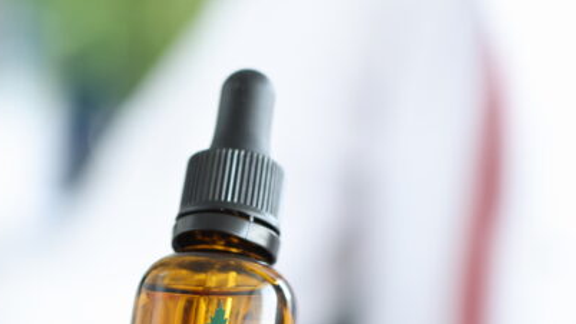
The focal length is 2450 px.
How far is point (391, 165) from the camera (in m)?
1.091
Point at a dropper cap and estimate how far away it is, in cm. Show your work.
Position in the image: (234, 172)
Edge pixels: (224, 234), (252, 70)
Span in pixels = √((252 − 224)² + (234 − 70)²) = 166 px
Real span ≈ 3.7 cm
Distance = focal length × real span ÷ span in pixels = 2450 × 3.7 ÷ 166 = 54.6 cm
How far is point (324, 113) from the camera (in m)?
1.086
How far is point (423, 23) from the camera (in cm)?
108.7
